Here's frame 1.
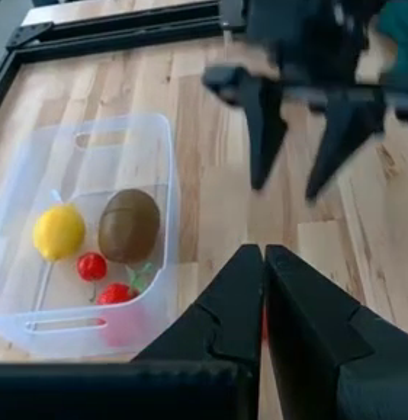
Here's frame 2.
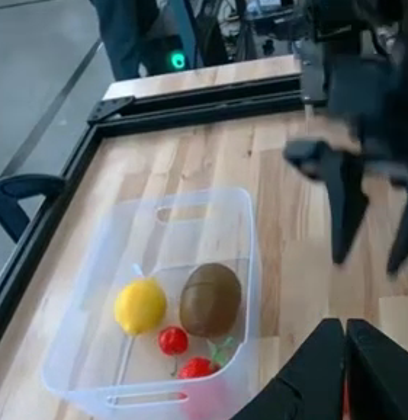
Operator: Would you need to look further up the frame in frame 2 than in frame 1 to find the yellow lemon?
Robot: no
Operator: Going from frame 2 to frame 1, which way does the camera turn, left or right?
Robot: right
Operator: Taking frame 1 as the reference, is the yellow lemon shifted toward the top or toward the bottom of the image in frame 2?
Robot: toward the bottom
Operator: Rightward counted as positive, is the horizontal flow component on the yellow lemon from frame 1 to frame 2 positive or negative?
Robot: positive
